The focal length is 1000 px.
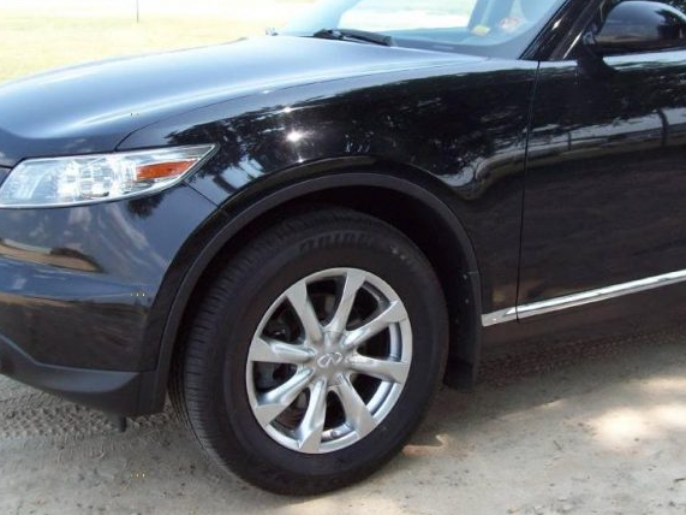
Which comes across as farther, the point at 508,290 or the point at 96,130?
the point at 508,290

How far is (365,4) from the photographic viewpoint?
13.9 feet

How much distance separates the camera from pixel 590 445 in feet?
11.5

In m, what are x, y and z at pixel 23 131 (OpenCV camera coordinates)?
(-0.94, -0.37, 2.97)

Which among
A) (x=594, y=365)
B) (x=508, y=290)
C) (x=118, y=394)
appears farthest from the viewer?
(x=594, y=365)

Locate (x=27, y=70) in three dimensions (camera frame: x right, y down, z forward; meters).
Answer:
(-5.00, -2.96, 15.97)

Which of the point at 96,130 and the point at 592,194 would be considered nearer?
the point at 96,130

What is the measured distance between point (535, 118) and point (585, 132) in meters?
0.21

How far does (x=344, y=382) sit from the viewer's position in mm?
3117

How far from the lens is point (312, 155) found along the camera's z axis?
2.90 metres

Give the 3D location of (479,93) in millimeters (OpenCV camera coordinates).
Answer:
(441, -528, 3210)

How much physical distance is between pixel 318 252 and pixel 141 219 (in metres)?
0.53

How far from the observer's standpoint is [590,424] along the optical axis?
12.1 ft

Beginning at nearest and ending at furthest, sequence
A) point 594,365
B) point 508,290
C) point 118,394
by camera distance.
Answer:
1. point 118,394
2. point 508,290
3. point 594,365

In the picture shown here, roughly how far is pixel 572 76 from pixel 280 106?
1075 mm

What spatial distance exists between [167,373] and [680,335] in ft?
8.75

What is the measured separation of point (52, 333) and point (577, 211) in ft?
5.73

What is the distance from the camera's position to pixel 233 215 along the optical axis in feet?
9.19

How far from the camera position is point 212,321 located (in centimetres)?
283

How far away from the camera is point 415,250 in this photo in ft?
10.4

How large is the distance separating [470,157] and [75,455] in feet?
5.49

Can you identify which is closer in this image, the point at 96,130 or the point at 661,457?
the point at 96,130

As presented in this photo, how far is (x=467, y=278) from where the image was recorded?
326 cm
